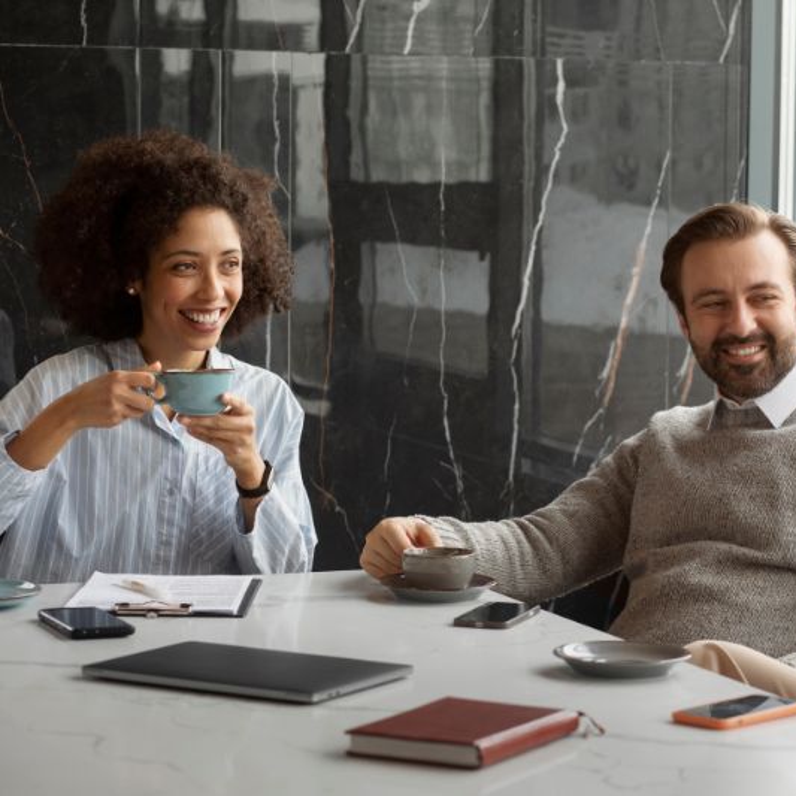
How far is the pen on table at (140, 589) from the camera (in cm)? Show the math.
Opposite edges: (120, 581), (166, 599)
Actual size parallel to the image plane ≈ 7.2 cm
Size in the image = √((166 − 120)² + (599 − 581)²) = 49 px
Focal length ≈ 2930 px
Distance = focal length × actual size / size in the image = 2930 × 7.2 / 49 = 430.5 cm
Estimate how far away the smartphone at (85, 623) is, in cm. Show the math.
Opposite edges: (40, 622), (129, 622)
Actual size parallel to the image plane ≈ 11.8 cm
Size in the image = 129 − 40 = 89 px
Distance = focal length × actual size / size in the image = 2930 × 11.8 / 89 = 388.5 cm
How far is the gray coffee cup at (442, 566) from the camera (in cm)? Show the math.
Opposite edges: (401, 568), (475, 568)
Actual size parallel to the image plane ≈ 11.0 cm
Size in the image = 475 − 401 = 74 px
Distance = focal length × actual size / size in the image = 2930 × 11.0 / 74 = 435.5 cm
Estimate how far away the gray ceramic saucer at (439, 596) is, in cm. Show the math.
Opposite edges: (383, 585), (495, 583)
Actual size parallel to the image plane ≈ 16.6 cm
Size in the image = √((495 − 383)² + (585 − 583)²) = 112 px
Distance = focal length × actual size / size in the image = 2930 × 16.6 / 112 = 434.3 cm
